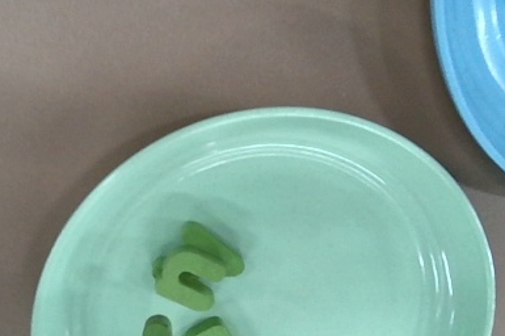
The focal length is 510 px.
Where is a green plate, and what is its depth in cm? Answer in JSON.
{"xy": [358, 313], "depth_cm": 24.1}
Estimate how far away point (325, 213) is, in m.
0.221
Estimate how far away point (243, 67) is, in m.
0.203
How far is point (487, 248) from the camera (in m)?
0.211
